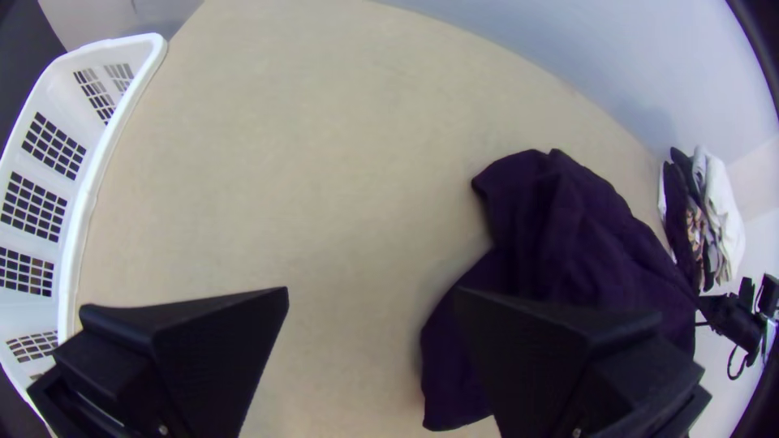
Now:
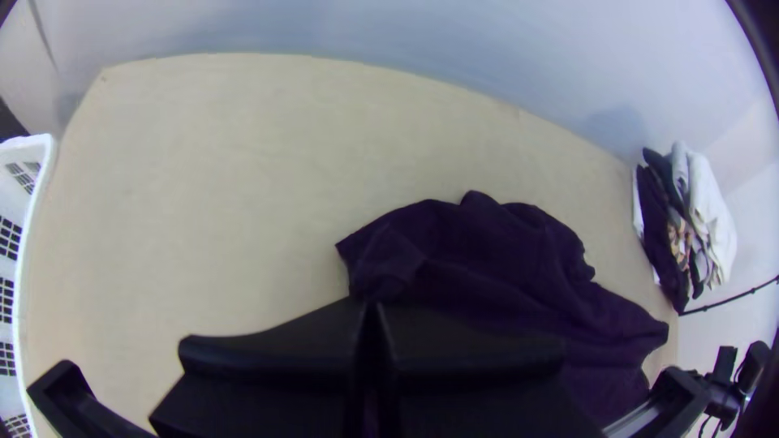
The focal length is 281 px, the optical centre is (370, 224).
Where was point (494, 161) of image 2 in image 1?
[559, 121]
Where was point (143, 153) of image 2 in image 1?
[287, 54]
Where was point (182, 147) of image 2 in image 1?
[329, 55]
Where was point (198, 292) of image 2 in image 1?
[349, 160]
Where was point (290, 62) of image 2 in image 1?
[410, 16]
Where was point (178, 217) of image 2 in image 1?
[331, 103]
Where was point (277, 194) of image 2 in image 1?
[416, 102]
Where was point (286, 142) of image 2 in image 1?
[419, 70]
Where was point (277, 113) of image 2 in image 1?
[408, 49]
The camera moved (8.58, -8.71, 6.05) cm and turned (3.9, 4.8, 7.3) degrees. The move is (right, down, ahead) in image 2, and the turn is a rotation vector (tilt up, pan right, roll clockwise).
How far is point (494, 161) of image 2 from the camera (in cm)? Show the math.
Same point in image 1: (559, 121)
Lens distortion: too large to triangulate
Estimated depth ≈ 28.9 cm
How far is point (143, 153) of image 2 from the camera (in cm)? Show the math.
Same point in image 1: (287, 54)
Lens distortion: too large to triangulate
Estimated depth ≈ 20.0 cm
